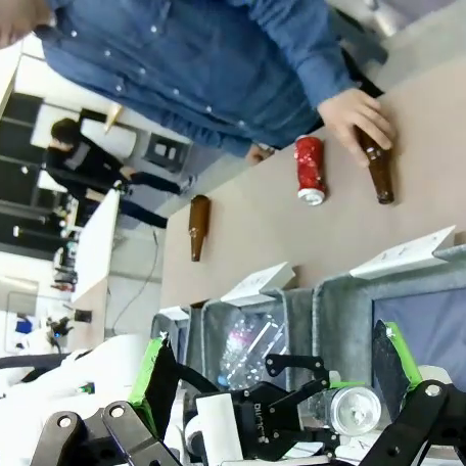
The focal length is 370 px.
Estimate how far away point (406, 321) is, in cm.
50.9
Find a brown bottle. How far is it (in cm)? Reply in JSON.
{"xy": [200, 204], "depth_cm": 104.9}
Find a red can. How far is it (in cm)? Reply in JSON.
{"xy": [310, 147], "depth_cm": 70.0}
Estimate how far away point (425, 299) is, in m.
0.490
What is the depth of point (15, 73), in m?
4.664
